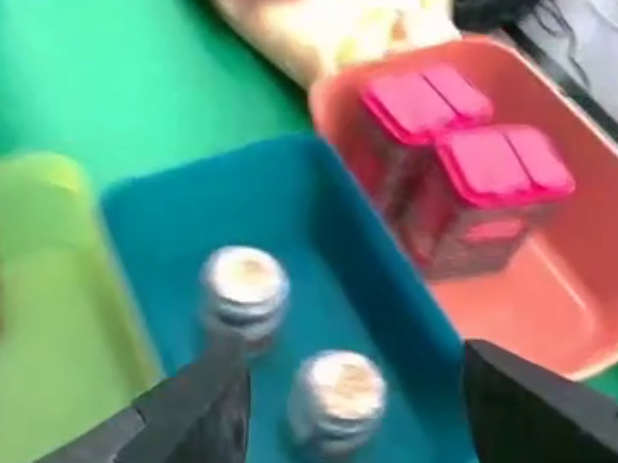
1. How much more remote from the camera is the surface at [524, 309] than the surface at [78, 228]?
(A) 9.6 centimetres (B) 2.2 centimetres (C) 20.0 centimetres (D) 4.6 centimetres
(D)
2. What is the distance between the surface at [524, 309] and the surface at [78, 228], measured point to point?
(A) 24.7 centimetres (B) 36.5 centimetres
(A)
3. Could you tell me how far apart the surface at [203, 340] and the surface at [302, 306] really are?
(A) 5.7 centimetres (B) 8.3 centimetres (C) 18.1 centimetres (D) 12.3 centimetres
(A)
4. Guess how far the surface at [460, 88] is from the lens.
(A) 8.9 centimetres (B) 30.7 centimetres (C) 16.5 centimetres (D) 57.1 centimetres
(B)
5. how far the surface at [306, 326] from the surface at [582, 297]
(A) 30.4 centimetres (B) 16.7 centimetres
(B)
